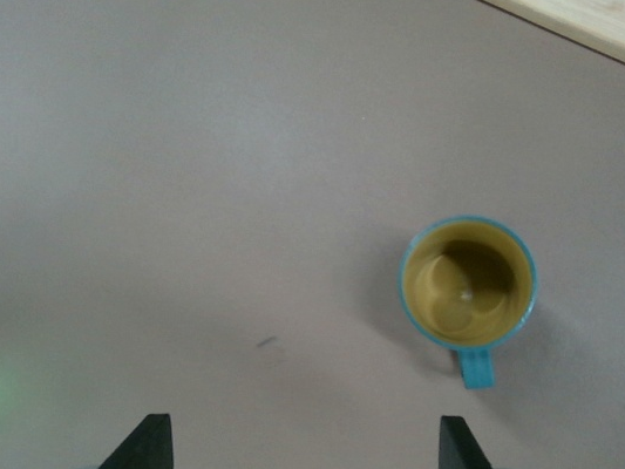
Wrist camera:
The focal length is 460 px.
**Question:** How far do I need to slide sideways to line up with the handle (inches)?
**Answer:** 3.8 in right

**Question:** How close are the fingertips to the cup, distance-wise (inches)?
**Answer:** 9.6 in

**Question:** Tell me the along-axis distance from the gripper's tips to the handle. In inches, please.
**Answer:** 4.6 in

